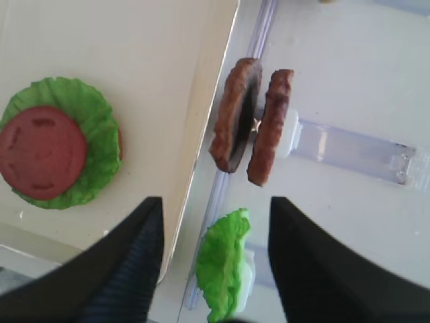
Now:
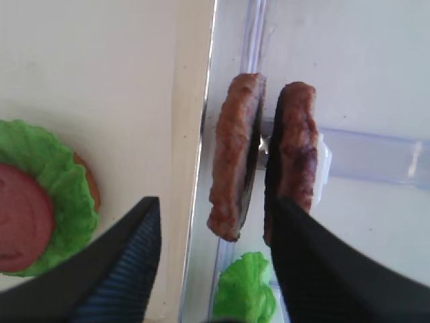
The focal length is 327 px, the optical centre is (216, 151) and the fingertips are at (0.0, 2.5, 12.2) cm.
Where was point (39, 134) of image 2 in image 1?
[90, 91]
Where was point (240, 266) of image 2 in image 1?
[225, 222]
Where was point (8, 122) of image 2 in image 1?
[70, 79]
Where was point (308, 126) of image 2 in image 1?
[285, 85]
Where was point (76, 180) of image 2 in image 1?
[109, 131]
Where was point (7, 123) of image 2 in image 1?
[69, 80]
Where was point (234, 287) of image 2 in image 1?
[217, 242]
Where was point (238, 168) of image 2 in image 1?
[236, 105]
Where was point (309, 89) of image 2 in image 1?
[289, 70]
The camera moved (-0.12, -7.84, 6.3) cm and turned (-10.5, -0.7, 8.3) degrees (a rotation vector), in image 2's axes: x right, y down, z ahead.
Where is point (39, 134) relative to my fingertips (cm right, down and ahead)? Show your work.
In image 1: (90, 91)
Lens distortion: small
Without the rotation = (90, 91) rotated by (10.5, 0.7, -8.3) degrees = (77, 47)
Parallax in y = 47 − 134 = -87 px
Pixels from centre = 47 − 151 = -104 px
Depth = (focal length × move down − pixels from centre × move ahead) / parallax = (327 × (-7.84) − (-104) × 6.3) / (-87) = (-2563.68 − (-655.2)) / (-87) = -1908.48 / (-87) = 21.9 cm
Right of the camera = (x − centre x) × depth / focal length = (39 − 216) × 21.9 / 327 = -11.9 cm
Down from the camera = (y − centre y) × depth / focal length = (134 − 151) × 21.9 / 327 = -1.1 cm
From the fingertips = (right, down, depth) − fingertips = (-11.9, -1.1, 21.9) − (0.0, 2.5, 12.2) = (-11.9, -3.6, 9.7) cm
Between the fingers? no
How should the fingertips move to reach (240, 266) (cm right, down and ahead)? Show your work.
In image 1: (225, 222)
Lens distortion: small
Without the rotation = (225, 222) rotated by (10.5, 0.7, -8.3) degrees = (234, 159)
Parallax in y = 159 − 266 = -107 px
Pixels from centre = 159 − 151 = 8 px
Depth = (focal length × move down − pixels from centre × move ahead) / parallax = (327 × (-7.84) − 8 × 6.3) / (-107) = (-2563.68 − 50.4) / (-107) = -2614.08 / (-107) = 24.4 cm
Right of the camera = (x − centre x) × depth / focal length = (240 − 216) × 24.4 / 327 = 1.8 cm
Down from the camera = (y − centre y) × depth / focal length = (266 − 151) × 24.4 / 327 = 8.6 cm
From the fingertips = (right, down, depth) − fingertips = (1.8, 8.6, 24.4) − (0.0, 2.5, 12.2) = (1.8, 6.1, 12.2) cm
Between the fingers? no
